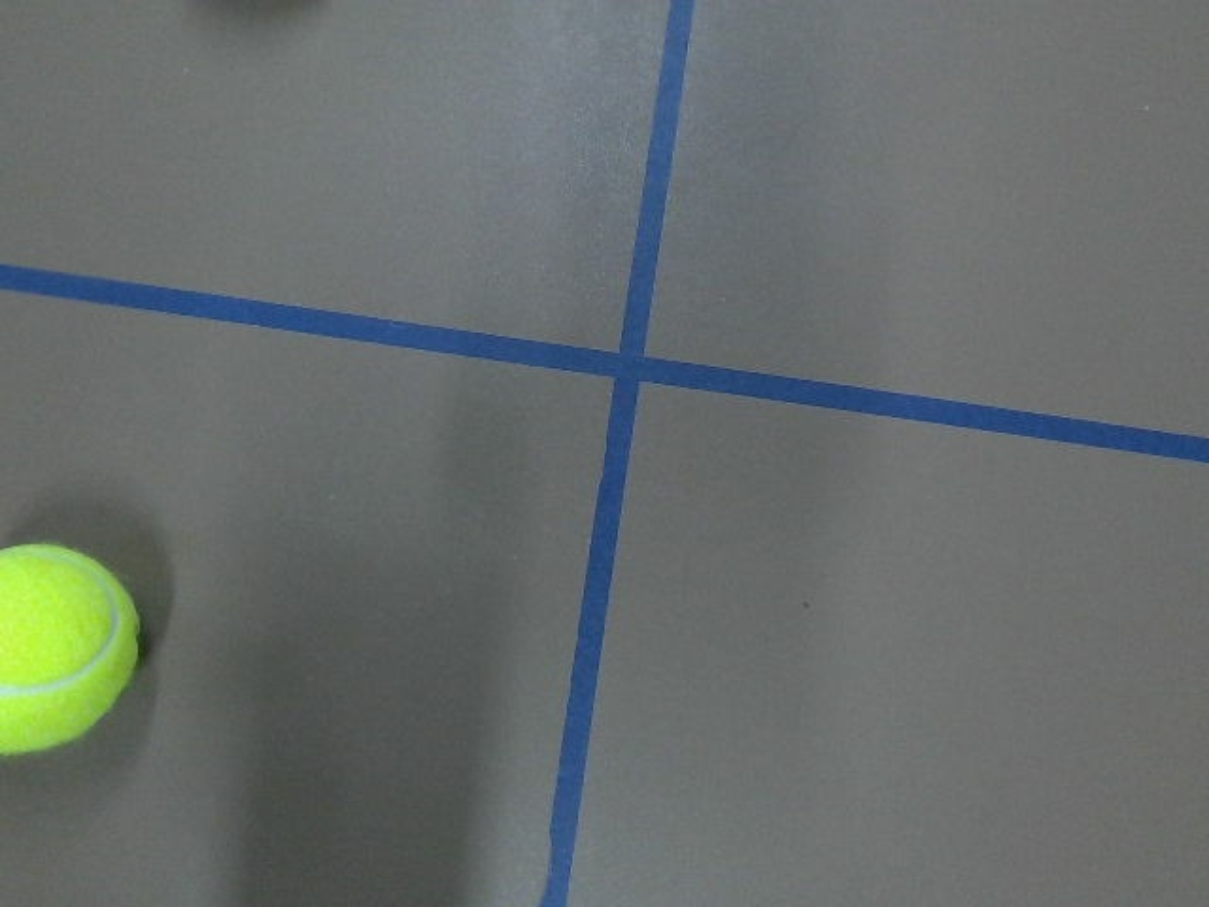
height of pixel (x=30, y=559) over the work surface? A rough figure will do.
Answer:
It's 5cm up.
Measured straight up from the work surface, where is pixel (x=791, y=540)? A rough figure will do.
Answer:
It's 0cm up.
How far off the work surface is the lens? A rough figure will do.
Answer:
The camera is at 35cm.
